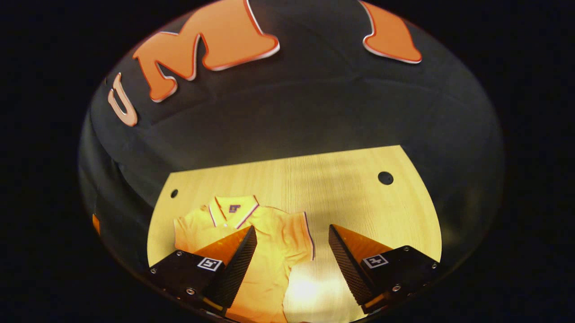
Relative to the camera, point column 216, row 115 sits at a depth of 30.9 cm.
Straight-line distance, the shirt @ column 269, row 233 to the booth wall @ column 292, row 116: 33.0 cm.
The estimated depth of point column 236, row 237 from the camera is 11.5 cm.
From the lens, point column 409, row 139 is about 36.3 cm away.
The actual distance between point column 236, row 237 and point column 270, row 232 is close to 23.8 cm.
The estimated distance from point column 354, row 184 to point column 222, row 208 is 40.6 cm.
